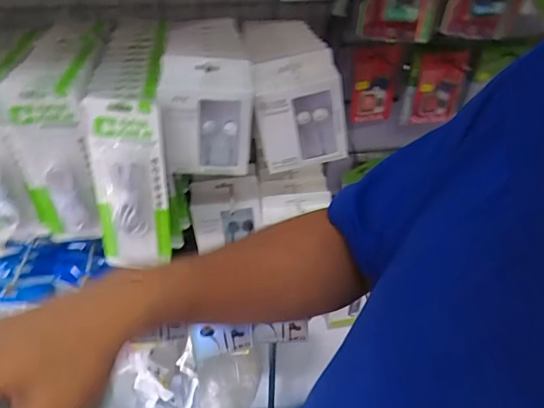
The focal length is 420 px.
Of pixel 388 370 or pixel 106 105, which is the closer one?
pixel 388 370

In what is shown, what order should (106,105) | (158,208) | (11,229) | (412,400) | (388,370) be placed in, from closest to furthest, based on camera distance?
(412,400), (388,370), (106,105), (158,208), (11,229)

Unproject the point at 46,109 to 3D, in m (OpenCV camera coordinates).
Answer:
(-0.222, -0.093, 0.415)

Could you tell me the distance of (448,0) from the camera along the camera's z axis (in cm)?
57.0

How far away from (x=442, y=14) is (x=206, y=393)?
3.132ft

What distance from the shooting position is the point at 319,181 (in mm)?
565

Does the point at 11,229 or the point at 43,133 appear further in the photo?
the point at 11,229

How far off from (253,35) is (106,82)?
219mm

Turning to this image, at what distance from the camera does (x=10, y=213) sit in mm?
506

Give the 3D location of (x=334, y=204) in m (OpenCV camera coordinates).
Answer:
(0.058, 0.001, 0.394)

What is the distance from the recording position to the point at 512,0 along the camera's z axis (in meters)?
0.585

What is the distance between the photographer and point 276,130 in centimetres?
45.5

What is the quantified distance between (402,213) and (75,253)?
0.483 metres

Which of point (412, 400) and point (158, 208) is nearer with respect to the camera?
point (412, 400)

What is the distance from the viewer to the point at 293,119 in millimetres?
452

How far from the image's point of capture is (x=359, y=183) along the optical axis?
374mm

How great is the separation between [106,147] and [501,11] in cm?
55.7

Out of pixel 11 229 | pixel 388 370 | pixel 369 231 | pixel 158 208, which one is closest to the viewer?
pixel 388 370

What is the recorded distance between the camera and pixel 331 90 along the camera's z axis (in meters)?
0.431

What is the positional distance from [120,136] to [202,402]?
85.6 centimetres

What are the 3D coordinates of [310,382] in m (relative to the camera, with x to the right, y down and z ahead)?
(0.131, 0.609, 1.445)

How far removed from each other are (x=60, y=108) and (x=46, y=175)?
87 millimetres

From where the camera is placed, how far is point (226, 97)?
0.411 meters
